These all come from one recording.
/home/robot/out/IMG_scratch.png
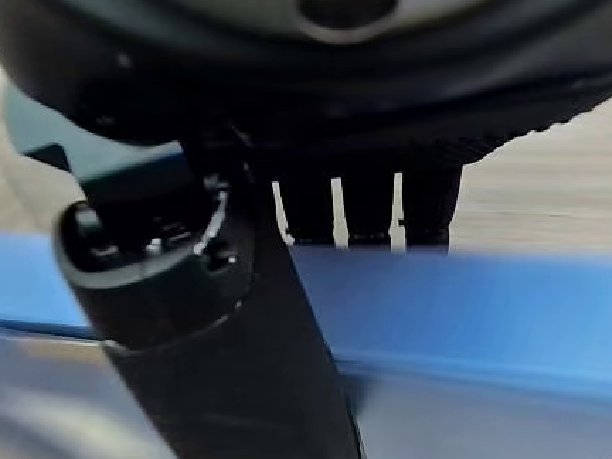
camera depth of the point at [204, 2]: 2 in
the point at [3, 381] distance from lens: 5 in
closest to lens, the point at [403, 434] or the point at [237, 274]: the point at [237, 274]
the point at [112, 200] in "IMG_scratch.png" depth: 2 in
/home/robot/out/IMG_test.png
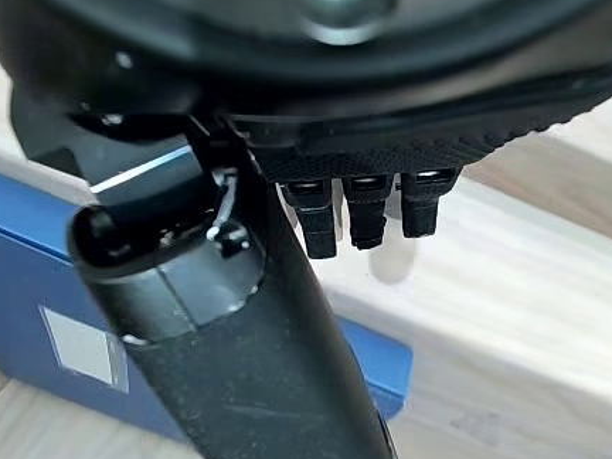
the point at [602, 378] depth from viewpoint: 9 in
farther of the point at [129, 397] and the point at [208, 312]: the point at [129, 397]
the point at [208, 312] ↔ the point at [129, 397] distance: 13 in
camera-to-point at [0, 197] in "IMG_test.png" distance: 10 in
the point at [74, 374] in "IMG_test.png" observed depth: 14 in
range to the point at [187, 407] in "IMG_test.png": 3 in
